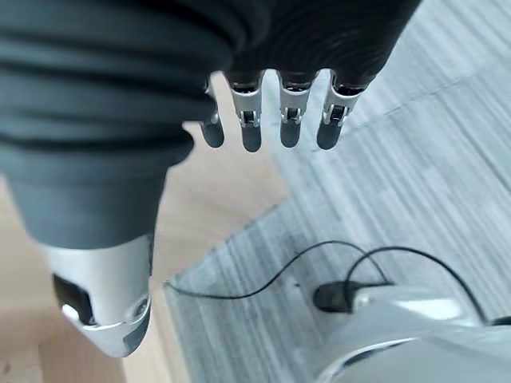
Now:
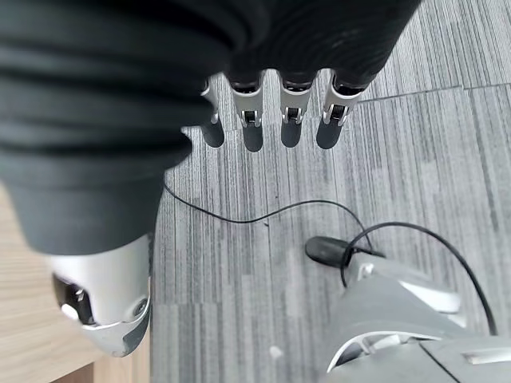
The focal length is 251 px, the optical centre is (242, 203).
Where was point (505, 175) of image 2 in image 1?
[496, 156]
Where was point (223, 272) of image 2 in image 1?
[273, 356]
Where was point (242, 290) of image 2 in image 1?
[302, 369]
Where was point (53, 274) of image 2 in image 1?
on the gripper
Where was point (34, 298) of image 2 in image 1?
out of view
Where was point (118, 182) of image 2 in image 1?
on the gripper
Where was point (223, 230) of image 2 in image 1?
[255, 308]
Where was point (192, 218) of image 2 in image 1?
[217, 307]
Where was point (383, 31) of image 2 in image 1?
on the gripper
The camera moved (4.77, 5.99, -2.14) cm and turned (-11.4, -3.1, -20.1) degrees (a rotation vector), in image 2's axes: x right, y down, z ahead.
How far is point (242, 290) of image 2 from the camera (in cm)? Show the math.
In image 1: (302, 369)
Lens distortion: small
Without the rotation = (302, 369) rotated by (11.4, 3.1, 20.1) degrees = (262, 318)
Disparity in y = 318 - 290 = 28 px
Pixels from centre = 318 - 203 = 115 px
Depth = (focal length * move down - pixels from centre * move ahead) / disparity = (251 * 5.99 - 115 * (-2.14)) / 28 = (1503.49 - (-246.1)) / 28 = 1749.59 / 28 = 62.5 cm
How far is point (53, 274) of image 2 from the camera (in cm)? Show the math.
In image 1: it moves with the camera, so can't triangulate
Depth by eye: about 7.4 cm
